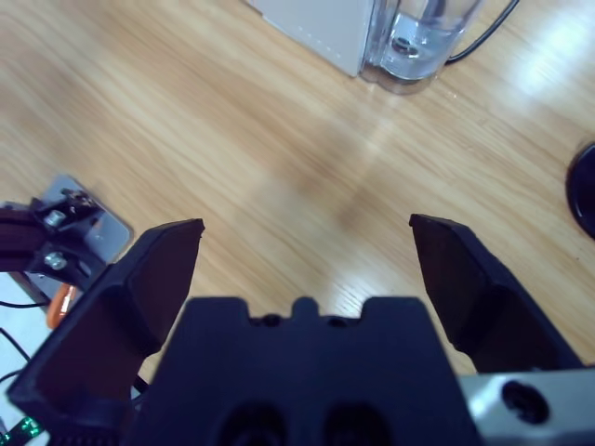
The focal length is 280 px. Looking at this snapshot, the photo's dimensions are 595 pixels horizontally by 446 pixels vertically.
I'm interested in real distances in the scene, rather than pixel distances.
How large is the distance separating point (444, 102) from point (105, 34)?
392mm

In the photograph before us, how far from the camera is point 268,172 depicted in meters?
0.290

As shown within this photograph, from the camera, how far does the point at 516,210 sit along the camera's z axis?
0.883 feet

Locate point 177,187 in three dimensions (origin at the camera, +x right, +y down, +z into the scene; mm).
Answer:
(-136, -52, 295)

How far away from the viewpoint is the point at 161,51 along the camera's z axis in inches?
12.14

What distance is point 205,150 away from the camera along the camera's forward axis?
0.296m

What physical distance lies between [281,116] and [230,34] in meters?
0.113

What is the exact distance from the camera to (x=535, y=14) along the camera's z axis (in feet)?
0.924

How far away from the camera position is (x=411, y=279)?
10.66 inches

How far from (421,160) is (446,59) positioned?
0.092m

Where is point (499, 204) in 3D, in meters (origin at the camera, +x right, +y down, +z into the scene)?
(0.192, -0.030, 0.271)

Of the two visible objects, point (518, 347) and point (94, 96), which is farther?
point (94, 96)

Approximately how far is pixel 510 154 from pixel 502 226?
73mm

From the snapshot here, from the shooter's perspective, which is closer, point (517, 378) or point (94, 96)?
point (517, 378)

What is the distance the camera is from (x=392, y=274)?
272 millimetres

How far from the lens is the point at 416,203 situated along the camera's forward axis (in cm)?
27.7

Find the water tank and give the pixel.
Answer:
(418, 38)

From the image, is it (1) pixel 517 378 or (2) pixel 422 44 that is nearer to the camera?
(1) pixel 517 378
